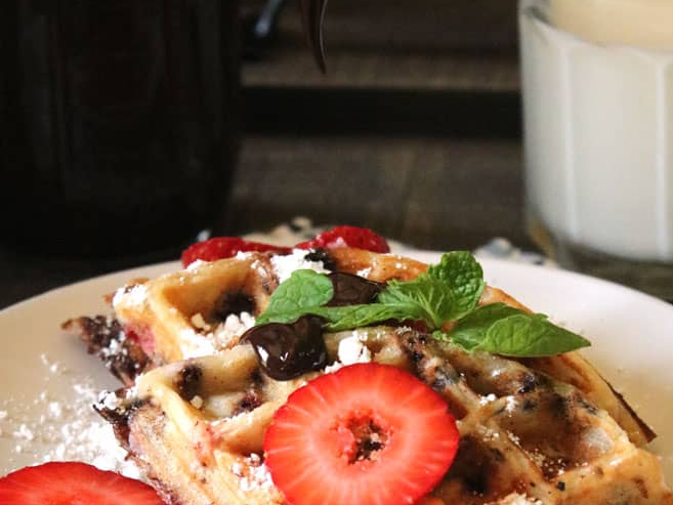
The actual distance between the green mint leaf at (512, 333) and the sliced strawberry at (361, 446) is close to 0.049 m.
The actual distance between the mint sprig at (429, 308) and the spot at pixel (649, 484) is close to 0.064 m.
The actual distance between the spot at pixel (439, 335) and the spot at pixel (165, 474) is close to 0.065 m.
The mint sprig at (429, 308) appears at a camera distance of 0.500 m.
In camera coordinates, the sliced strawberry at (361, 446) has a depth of 0.461 m.
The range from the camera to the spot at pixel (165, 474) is 0.492 m.
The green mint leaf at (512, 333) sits 0.492 m from the camera.
